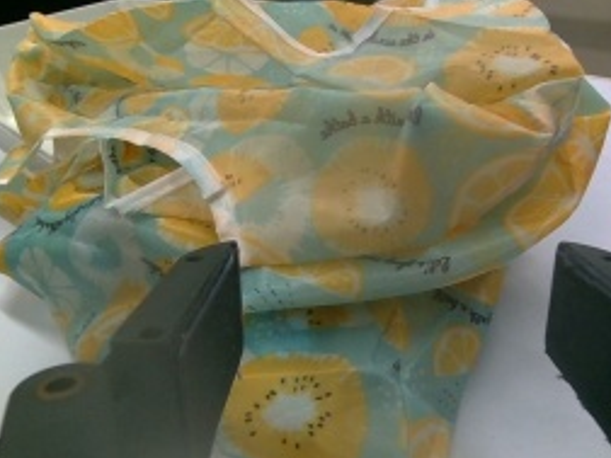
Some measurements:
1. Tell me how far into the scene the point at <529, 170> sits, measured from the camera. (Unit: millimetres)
169
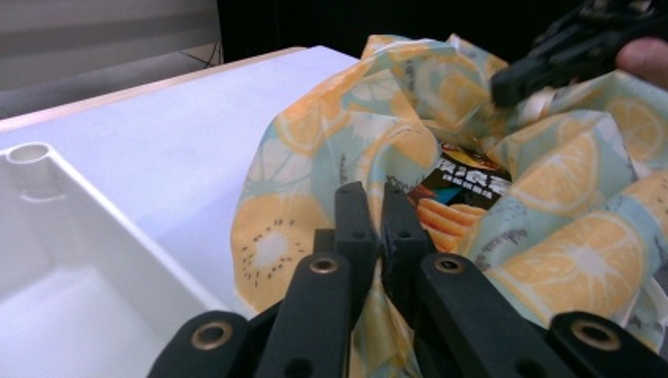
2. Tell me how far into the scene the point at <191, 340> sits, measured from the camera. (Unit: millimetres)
54
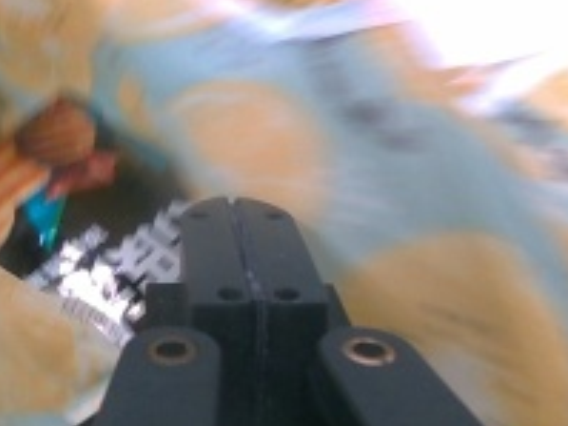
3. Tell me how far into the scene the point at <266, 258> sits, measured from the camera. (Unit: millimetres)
91
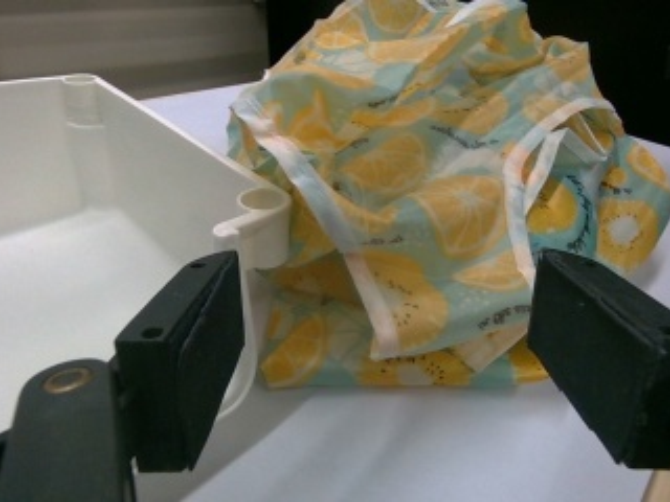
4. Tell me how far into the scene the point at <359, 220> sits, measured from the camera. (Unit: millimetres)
161
